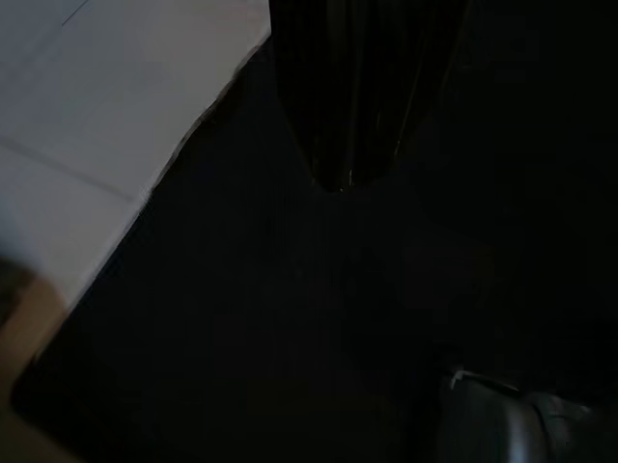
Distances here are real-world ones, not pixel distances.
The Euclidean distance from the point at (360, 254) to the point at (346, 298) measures 5.9 cm.
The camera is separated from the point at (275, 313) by 44.3 cm.
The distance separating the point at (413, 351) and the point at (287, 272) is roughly 17.1 cm.
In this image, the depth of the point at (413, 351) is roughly 43.0 cm.
